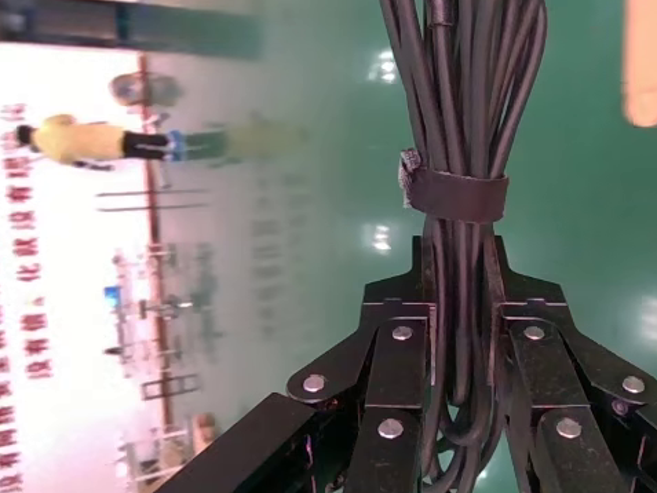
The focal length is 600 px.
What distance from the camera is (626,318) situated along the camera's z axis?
23.31 inches

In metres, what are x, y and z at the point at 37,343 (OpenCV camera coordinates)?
(-2.276, 0.775, 5.188)

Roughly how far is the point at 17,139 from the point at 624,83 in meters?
5.139

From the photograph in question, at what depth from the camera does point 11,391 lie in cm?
518.8

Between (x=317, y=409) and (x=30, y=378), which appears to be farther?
(x=30, y=378)

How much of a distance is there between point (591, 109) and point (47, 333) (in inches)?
208.48

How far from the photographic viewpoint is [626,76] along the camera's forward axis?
0.556 meters

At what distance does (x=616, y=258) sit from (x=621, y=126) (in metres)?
0.138

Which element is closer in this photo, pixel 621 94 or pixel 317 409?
pixel 317 409

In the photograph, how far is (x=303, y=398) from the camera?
0.107 meters

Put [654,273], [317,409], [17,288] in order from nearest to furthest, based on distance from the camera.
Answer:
[317,409]
[654,273]
[17,288]

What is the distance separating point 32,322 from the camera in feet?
16.911

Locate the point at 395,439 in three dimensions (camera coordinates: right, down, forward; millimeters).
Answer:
(11, 30, 93)

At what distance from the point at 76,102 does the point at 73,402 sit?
244.0cm

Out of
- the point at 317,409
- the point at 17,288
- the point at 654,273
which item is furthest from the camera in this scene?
the point at 17,288

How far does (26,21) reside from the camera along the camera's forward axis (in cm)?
482.4

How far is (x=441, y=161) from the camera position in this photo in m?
0.138

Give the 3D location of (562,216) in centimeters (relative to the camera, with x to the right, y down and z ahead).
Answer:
(27.0, -3.4, 65.9)

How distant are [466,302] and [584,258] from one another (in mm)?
553

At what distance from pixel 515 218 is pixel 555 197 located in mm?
77

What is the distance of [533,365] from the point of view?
0.358 ft

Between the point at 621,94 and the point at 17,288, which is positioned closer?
the point at 621,94

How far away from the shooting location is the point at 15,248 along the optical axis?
5.027m
